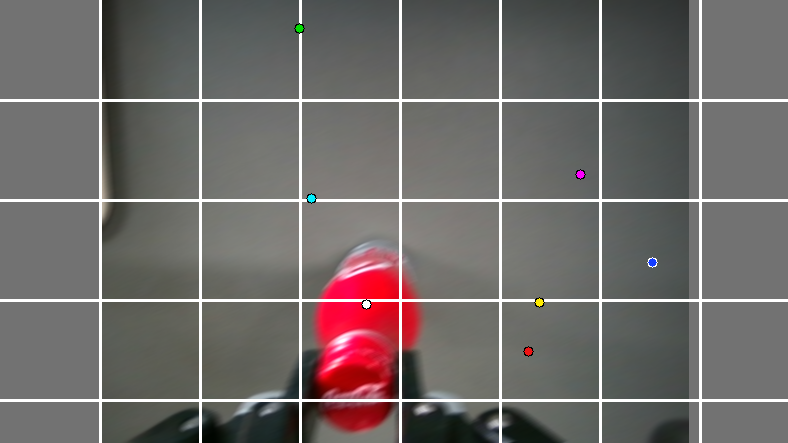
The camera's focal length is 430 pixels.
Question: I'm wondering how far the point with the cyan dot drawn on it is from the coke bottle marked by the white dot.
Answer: 6.3 inches

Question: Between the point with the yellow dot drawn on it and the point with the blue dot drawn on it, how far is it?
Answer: 3.5 inches

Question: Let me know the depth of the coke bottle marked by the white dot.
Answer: 6.6 inches

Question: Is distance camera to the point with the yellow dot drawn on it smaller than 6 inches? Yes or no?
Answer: No

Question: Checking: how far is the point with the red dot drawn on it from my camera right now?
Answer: 12.9 inches

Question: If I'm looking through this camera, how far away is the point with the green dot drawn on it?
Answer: 11.8 inches

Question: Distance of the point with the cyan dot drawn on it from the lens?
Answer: 12.3 inches

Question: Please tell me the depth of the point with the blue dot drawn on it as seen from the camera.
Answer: 12.6 inches

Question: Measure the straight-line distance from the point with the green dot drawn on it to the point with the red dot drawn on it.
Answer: 11.5 inches

